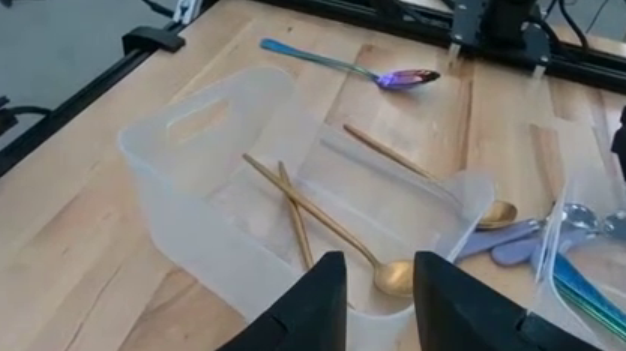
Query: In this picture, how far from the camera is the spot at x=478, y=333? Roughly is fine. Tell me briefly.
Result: The spot at x=478, y=333 appears at a camera distance of 7 cm.
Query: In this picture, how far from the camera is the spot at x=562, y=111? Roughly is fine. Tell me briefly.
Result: The spot at x=562, y=111 appears at a camera distance of 55 cm.
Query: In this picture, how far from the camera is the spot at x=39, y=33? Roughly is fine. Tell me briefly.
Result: The spot at x=39, y=33 appears at a camera distance of 222 cm.
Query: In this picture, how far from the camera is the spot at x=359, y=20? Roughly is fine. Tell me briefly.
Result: The spot at x=359, y=20 appears at a camera distance of 65 cm.
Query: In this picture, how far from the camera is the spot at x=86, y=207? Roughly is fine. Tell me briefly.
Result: The spot at x=86, y=207 appears at a camera distance of 35 cm.
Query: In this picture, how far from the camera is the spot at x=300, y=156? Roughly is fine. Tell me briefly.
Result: The spot at x=300, y=156 appears at a camera distance of 43 cm.
